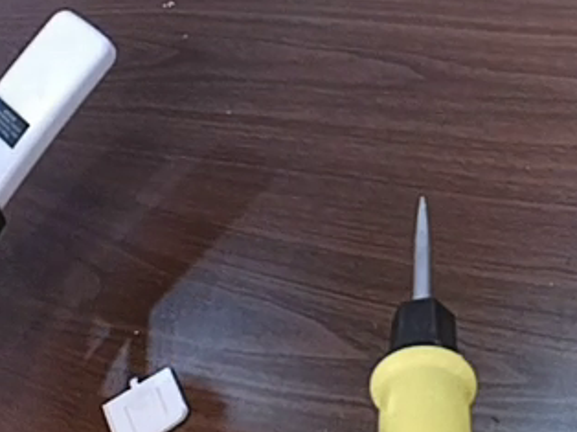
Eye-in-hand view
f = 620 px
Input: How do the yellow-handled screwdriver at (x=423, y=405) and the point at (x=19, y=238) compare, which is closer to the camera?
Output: The yellow-handled screwdriver at (x=423, y=405).
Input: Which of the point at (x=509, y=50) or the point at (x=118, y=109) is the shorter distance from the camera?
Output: The point at (x=509, y=50).
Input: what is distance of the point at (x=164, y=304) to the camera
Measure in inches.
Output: 14.6 inches.
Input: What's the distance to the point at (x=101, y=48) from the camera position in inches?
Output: 13.2 inches.
